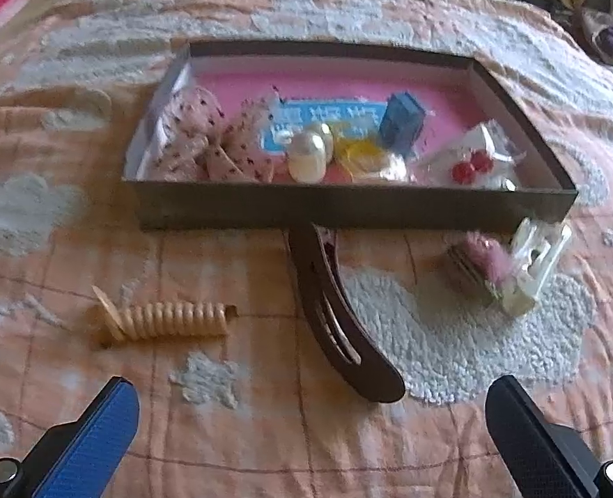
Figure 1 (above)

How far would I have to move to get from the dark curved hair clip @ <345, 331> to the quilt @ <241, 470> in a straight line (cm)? 8.4 centimeters
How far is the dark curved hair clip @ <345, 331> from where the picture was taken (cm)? 20.6 centimeters
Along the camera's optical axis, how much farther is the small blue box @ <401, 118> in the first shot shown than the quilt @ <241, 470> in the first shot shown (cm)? 12.1 centimeters
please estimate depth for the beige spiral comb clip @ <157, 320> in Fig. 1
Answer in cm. 20.9 centimeters
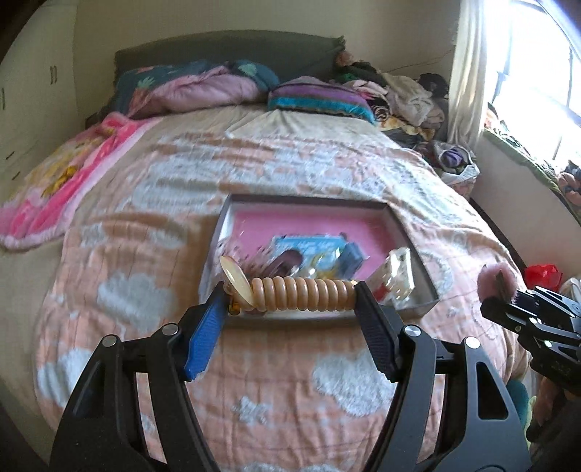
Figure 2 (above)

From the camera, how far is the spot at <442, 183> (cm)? 62.6 centimeters
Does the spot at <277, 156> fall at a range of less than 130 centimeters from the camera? yes
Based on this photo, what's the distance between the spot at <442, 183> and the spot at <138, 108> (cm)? 145.6 centimeters
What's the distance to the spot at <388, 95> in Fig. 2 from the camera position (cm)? 140.3 centimeters
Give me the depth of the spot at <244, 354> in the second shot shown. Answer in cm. 21.7 centimeters
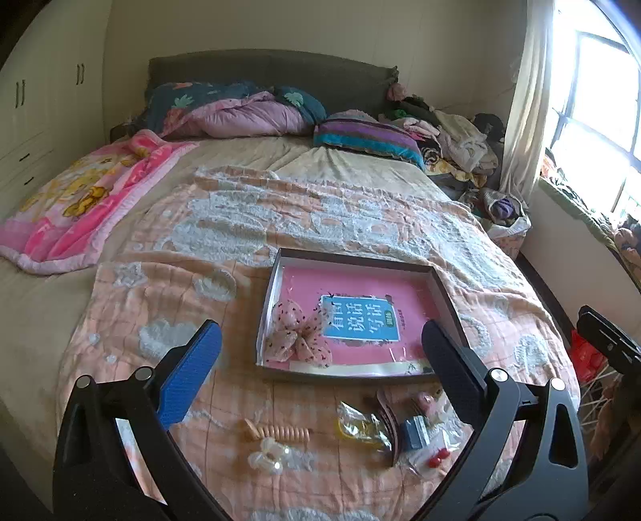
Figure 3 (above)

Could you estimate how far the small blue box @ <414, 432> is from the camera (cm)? 22.1 centimeters
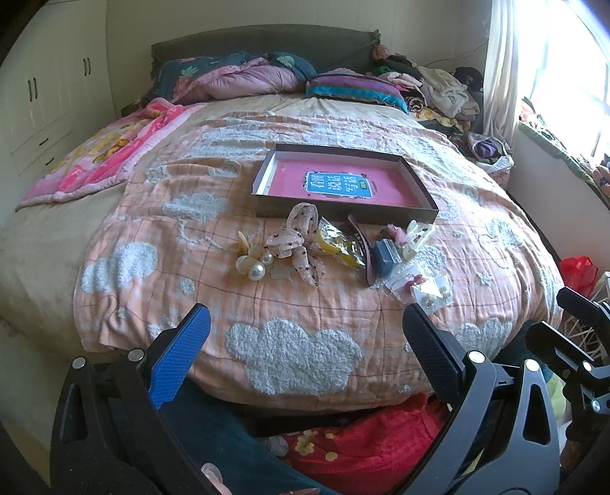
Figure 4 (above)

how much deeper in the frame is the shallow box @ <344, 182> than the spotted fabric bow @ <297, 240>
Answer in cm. 16.5 centimeters
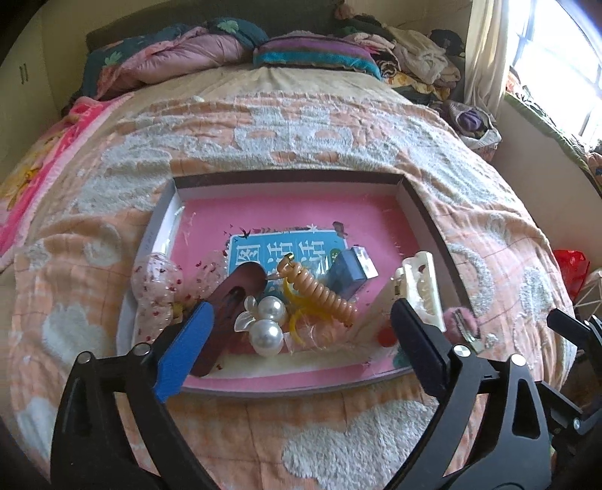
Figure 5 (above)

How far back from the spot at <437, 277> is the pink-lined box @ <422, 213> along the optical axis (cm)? 3.4 centimeters
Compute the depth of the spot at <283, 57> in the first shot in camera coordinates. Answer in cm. 40.0 centimeters
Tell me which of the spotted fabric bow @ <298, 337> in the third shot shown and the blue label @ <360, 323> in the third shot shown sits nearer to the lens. the spotted fabric bow
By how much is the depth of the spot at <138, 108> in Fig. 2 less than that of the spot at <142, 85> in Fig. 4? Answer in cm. 76.3 centimeters
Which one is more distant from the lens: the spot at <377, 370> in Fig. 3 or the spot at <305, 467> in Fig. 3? the spot at <377, 370> in Fig. 3
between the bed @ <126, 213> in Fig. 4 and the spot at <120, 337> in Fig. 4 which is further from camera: the bed @ <126, 213> in Fig. 4
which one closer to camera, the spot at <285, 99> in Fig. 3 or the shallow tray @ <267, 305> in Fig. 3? the shallow tray @ <267, 305> in Fig. 3
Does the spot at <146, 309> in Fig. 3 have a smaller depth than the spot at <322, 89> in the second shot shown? yes
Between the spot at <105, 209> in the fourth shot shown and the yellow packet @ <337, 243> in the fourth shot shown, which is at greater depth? the spot at <105, 209> in the fourth shot shown
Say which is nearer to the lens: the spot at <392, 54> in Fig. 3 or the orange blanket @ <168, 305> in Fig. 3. the orange blanket @ <168, 305> in Fig. 3
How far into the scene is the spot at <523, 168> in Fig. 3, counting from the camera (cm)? 130.8 centimeters
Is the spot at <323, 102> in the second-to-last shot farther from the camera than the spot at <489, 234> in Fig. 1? yes
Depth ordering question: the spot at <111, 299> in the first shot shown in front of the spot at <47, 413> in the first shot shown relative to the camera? no
